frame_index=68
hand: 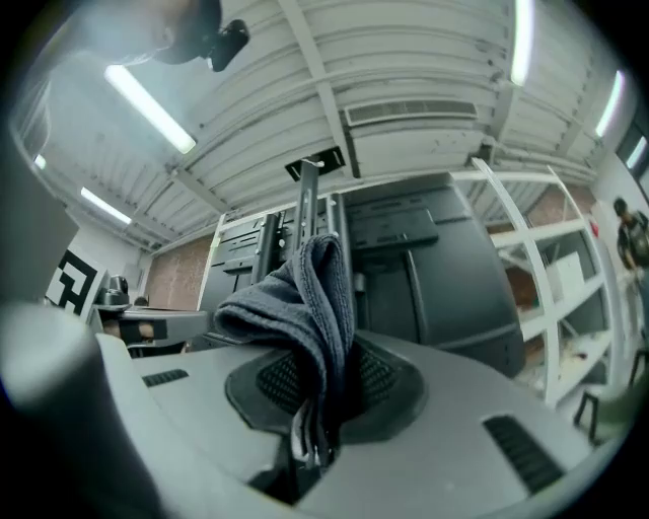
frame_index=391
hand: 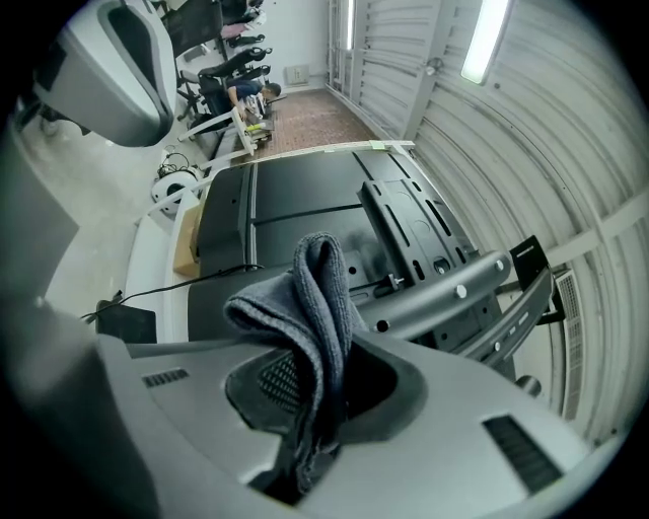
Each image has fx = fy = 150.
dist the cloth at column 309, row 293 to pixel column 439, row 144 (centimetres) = 226.1
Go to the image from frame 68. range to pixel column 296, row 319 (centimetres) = 7.7
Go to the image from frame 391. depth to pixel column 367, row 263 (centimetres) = 26.6
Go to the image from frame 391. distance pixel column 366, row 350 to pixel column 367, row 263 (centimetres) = 20.5
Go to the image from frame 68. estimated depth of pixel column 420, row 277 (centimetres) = 34.9
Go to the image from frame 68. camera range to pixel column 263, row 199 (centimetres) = 211.7
